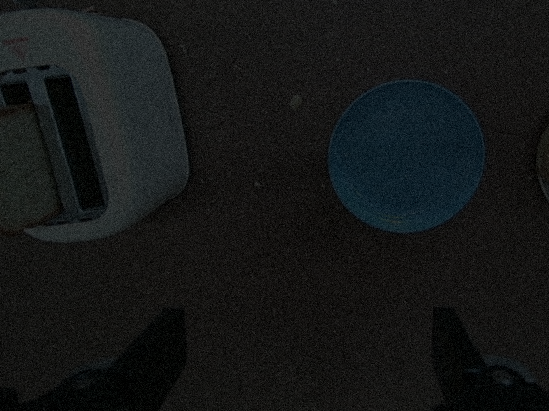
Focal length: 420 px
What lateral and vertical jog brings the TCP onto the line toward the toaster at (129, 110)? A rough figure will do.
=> 19 cm left and 9 cm up.
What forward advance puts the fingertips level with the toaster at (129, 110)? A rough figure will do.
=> About 25 cm.
